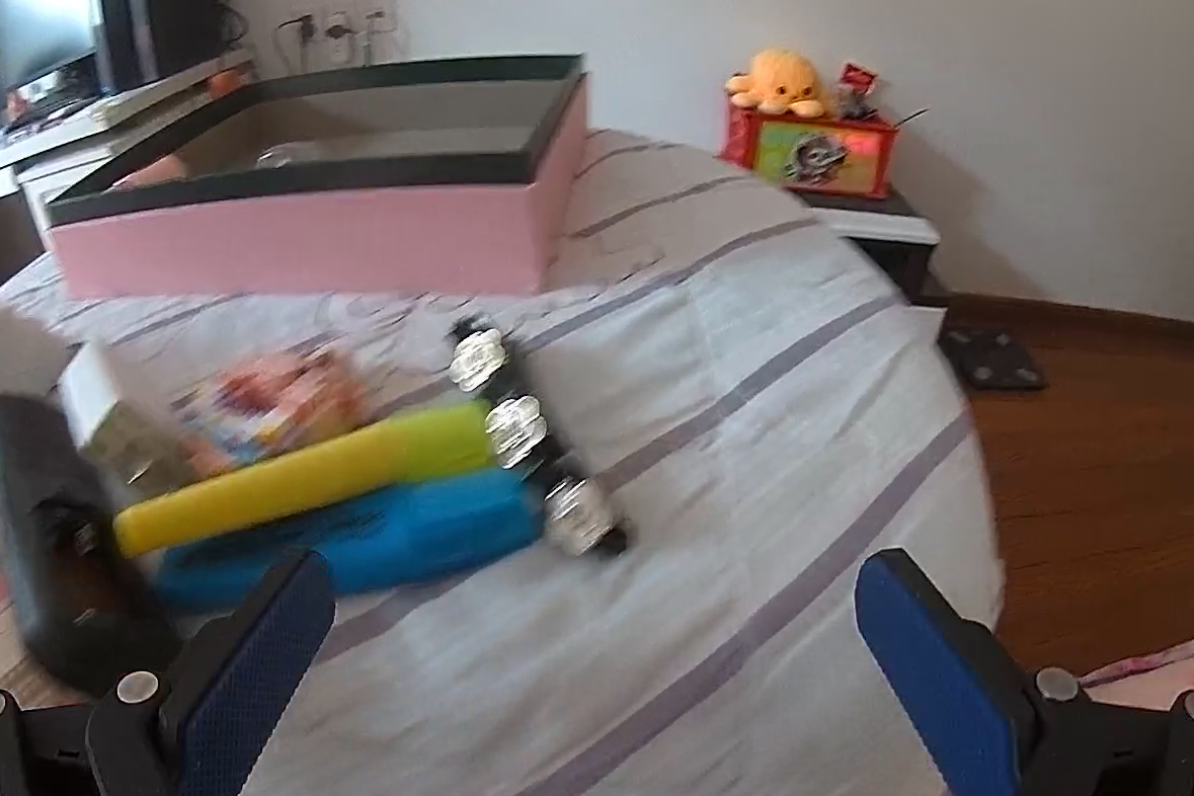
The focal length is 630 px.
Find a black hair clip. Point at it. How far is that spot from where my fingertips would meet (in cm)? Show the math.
Where the fingertips would meet: at (596, 550), depth ≈ 12.9 cm
Black hair clip: at (487, 367), depth ≈ 18.1 cm
Forward = object depth − fingertip depth = 18.1 − 12.9 = 5.2 cm
Right of the fingertips ≈ -3.1 cm
Down from the fingertips ≈ -4.0 cm
Total distance = √(forward² + right² + down²) = √(5.2² + (-3.1)² + (-4.0)²) = 7.3 cm
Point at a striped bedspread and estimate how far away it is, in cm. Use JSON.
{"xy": [650, 774], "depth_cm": 10.3}
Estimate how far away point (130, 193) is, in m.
0.231
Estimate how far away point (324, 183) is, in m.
0.226
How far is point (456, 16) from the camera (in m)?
1.171
